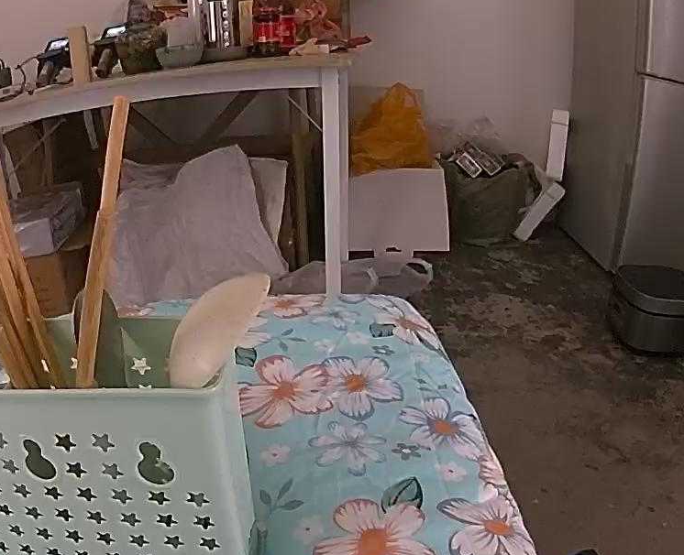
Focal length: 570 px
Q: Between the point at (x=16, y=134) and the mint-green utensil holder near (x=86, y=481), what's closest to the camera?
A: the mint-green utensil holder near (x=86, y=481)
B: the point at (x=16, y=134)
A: A
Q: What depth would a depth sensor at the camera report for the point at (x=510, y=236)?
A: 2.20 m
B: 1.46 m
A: A
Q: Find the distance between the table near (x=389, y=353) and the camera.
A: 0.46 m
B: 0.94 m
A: A
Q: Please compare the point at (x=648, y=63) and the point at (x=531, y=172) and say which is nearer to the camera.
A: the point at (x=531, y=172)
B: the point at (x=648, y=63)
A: B
